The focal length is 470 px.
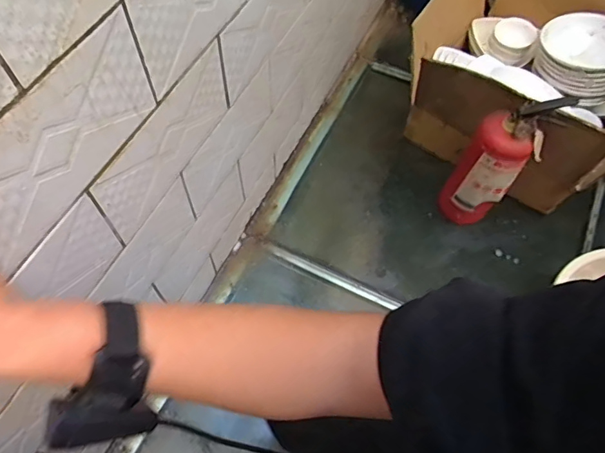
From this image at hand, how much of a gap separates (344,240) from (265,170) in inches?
9.75

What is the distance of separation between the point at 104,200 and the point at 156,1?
0.231 meters

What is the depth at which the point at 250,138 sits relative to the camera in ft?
3.023

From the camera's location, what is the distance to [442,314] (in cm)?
31.8

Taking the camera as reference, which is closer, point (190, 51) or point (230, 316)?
point (230, 316)

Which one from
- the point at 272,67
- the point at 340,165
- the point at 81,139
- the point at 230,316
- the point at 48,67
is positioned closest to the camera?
the point at 230,316

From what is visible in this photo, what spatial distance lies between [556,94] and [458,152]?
256 mm

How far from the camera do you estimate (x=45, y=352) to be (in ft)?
0.883

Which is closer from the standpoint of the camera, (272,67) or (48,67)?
(48,67)

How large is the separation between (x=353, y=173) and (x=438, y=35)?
42.5 cm

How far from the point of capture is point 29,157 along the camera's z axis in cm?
42.3

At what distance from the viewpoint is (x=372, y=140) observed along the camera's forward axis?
1289 millimetres

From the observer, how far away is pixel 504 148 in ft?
2.976

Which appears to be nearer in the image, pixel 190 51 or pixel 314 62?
pixel 190 51

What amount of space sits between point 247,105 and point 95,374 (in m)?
0.631

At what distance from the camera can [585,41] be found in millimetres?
1186

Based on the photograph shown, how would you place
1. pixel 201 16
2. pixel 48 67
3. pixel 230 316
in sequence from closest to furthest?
pixel 230 316, pixel 48 67, pixel 201 16

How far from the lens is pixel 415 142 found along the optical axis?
3.985 ft

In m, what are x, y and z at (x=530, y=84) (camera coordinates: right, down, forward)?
(0.537, -0.335, 1.144)

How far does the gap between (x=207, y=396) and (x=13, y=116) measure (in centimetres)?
28.5

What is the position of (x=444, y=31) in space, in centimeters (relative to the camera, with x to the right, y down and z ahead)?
(36.7, -50.6, 124.4)

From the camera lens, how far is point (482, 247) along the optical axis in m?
1.119

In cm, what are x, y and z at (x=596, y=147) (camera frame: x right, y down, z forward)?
(56.2, -15.1, 93.5)
